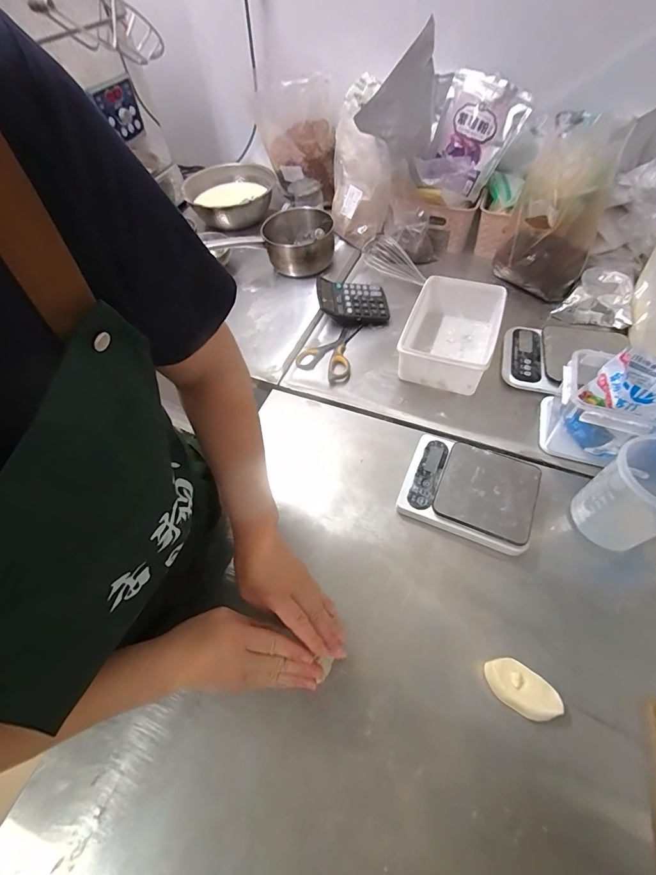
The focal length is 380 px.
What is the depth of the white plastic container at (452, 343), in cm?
68.2
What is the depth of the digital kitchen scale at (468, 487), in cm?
54.1
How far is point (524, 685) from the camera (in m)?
0.400
